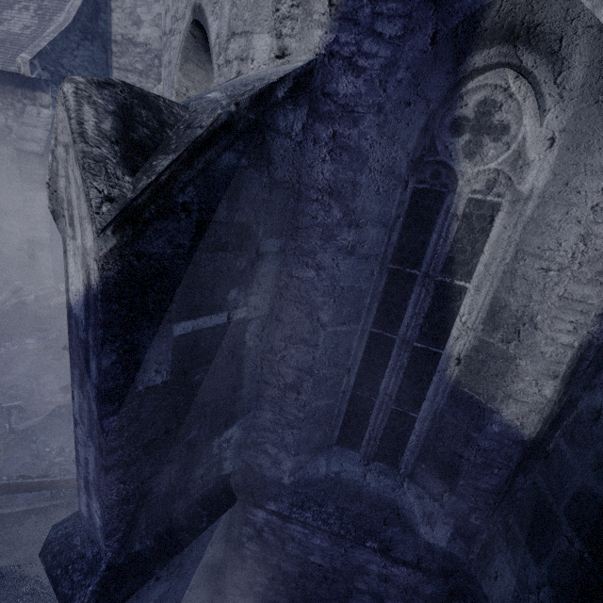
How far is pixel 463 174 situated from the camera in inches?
84.0

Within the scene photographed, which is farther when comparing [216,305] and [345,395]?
[345,395]

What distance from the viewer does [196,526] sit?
2562 millimetres

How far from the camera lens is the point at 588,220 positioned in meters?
1.81

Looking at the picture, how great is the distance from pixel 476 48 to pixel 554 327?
5.99ft

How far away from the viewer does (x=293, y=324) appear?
2469 millimetres

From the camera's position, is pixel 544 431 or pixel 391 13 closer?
pixel 391 13

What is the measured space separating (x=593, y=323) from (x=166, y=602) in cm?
405

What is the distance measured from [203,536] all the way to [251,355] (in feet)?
5.84

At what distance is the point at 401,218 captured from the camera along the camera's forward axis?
231 cm

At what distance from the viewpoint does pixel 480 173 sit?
2.10 metres

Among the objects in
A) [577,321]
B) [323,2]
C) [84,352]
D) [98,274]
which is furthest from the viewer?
[577,321]

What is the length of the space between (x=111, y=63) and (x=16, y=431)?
1260 centimetres

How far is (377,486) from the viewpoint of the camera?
114 inches

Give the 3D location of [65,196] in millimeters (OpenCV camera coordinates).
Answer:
(-1154, -514, 1475)

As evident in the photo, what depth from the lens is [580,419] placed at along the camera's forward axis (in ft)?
6.46

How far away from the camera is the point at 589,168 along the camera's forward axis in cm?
178

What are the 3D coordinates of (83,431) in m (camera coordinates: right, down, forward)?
(-1.39, 0.83, 1.92)

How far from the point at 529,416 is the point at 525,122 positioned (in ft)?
6.70

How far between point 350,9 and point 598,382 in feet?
9.06

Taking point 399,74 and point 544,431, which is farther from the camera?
point 544,431

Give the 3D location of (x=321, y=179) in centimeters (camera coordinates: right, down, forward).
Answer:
(14, -85, 210)

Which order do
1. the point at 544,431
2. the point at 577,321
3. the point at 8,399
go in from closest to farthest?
the point at 577,321 < the point at 544,431 < the point at 8,399
